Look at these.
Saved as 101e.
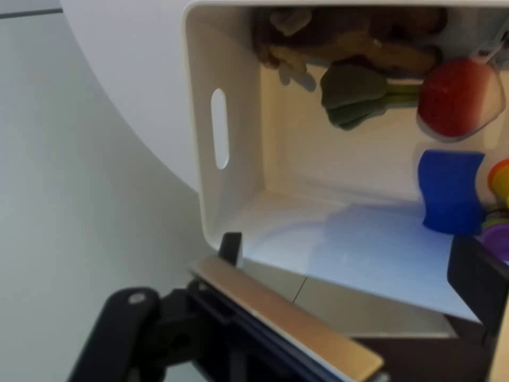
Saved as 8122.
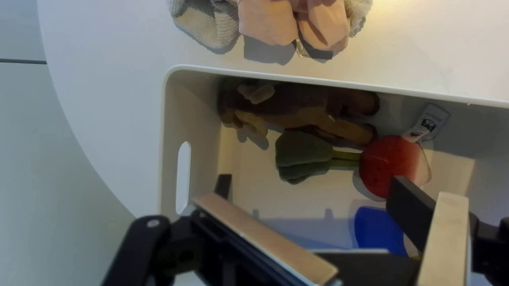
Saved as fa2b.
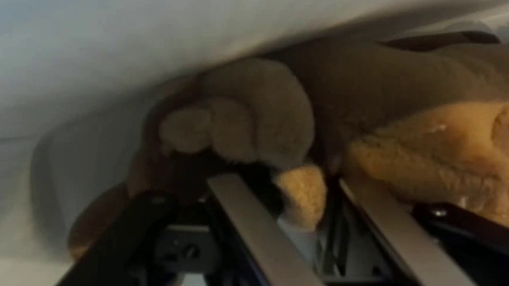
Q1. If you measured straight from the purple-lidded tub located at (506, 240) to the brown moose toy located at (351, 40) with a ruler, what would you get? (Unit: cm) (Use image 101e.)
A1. about 29.6 centimetres

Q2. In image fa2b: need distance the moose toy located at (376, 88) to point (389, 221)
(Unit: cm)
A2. about 3.8 centimetres

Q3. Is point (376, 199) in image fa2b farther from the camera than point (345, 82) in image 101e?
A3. no

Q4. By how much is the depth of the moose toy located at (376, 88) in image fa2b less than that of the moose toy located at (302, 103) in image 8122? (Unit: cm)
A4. 21.6 centimetres

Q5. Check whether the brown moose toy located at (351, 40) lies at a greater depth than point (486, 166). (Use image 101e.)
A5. no

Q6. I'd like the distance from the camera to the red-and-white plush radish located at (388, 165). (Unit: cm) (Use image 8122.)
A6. about 35.1 centimetres

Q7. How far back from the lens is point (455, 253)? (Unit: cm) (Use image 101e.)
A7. about 15.4 centimetres

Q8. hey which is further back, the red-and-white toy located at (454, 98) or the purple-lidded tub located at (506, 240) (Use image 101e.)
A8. the purple-lidded tub

